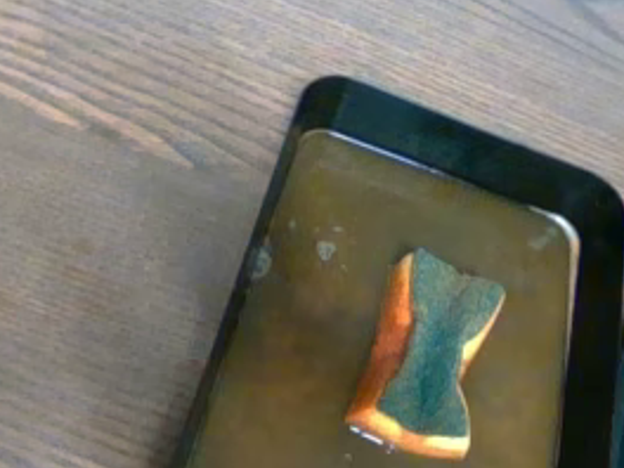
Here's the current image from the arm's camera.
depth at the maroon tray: No maroon tray in view.
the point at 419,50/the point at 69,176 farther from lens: The point at 419,50.
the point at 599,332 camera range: 39.3 centimetres.
